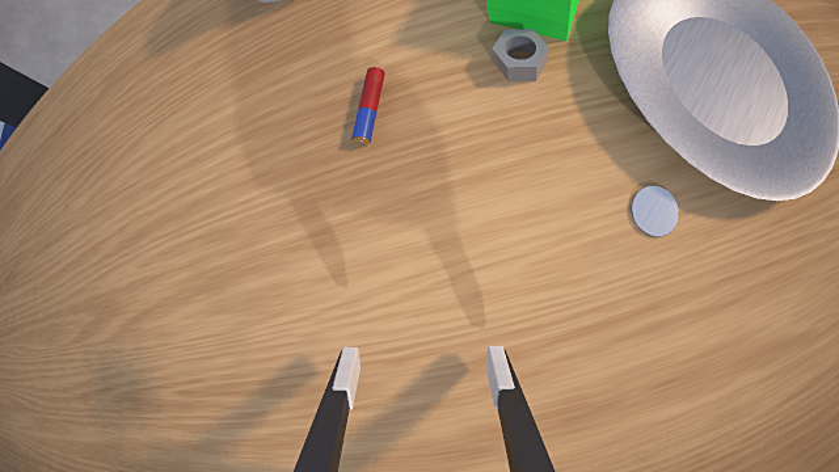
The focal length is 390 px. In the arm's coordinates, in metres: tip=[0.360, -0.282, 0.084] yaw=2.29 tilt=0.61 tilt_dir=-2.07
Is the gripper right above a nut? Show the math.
Nut: pixel (521, 43)
Where the gripper would land if lowered straight down: (433, 353)
Offset right in the picture ~ 0.053 m
Offset up in the picture ~ 0.157 m
Picture right, in the arm's axes = (cos(yaw), sin(yaw)) = (cos(2.29), sin(2.29)) = (-0.659, 0.752)
Picture up, in the arm's axes = (-sin(yaw), cos(yaw)) = (-0.752, -0.659)
Move = offset right * picture right + offset up * picture up = 0.053 * (-0.659, 0.752) + 0.157 * (-0.752, -0.659) = (-0.153, -0.064) m
Target = tip + move = (0.360, -0.282) + (-0.153, -0.064) = (0.207, -0.346) m
Distance to move = sqrt((-0.153)**2 + (-0.064)**2) = 0.166 m
Lined up (within 0.02 m)? 0.166 >= 0.02, so no
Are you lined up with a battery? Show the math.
Battery: pixel (369, 106)
Where the gripper would land if lowered straight down: (433, 353)
Offset right in the picture ~ -0.031 m
Offset up in the picture ~ 0.126 m
Picture right, in the arm's axes = (cos(yaw), sin(yaw)) = (cos(2.29), sin(2.29)) = (-0.659, 0.752)
Picture up, in the arm's axes = (-sin(yaw), cos(yaw)) = (-0.752, -0.659)
Move = offset right * picture right + offset up * picture up = -0.031 * (-0.659, 0.752) + 0.126 * (-0.752, -0.659) = (-0.074, -0.106) m
Target = tip + move = (0.360, -0.282) + (-0.074, -0.106) = (0.286, -0.388) m
Distance to move = sqrt((-0.074)**2 + (-0.106)**2) = 0.129 m
Lined up (within 0.02 m)? 0.129 >= 0.02, so no
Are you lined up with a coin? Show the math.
Coin: pixel (654, 211)
Where the gripper would land if lowered straight down: (433, 353)
Offset right in the picture ~ 0.108 m
Offset up in the picture ~ 0.061 m
Picture right, in the arm's axes = (cos(yaw), sin(yaw)) = (cos(2.29), sin(2.29)) = (-0.659, 0.752)
Picture up, in the arm's axes = (-sin(yaw), cos(yaw)) = (-0.752, -0.659)
Move = offset right * picture right + offset up * picture up = 0.108 * (-0.659, 0.752) + 0.061 * (-0.752, -0.659) = (-0.117, 0.041) m
Target = tip + move = (0.360, -0.282) + (-0.117, 0.041) = (0.243, -0.241) m
Distance to move = sqrt((-0.117)**2 + 0.041**2) = 0.124 m
Lined up (within 0.02 m)? 0.124 >= 0.02, so no
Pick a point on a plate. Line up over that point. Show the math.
Plate: pixel (730, 91)
Where the gripper would land if lowered straight down: (433, 353)
Offset right in the picture ~ 0.172 m
Offset up in the picture ~ 0.127 m
Picture right, in the arm's axes = (cos(yaw), sin(yaw)) = (cos(2.29), sin(2.29)) = (-0.659, 0.752)
Picture up, in the arm's axes = (-sin(yaw), cos(yaw)) = (-0.752, -0.659)
Move = offset right * picture right + offset up * picture up = 0.172 * (-0.659, 0.752) + 0.127 * (-0.752, -0.659) = (-0.209, 0.046) m
Target = tip + move = (0.360, -0.282) + (-0.209, 0.046) = (0.151, -0.236) m
Distance to move = sqrt((-0.209)**2 + 0.046**2) = 0.214 m
Lined up already (within 0.02 m)? 0.214 >= 0.02, so no
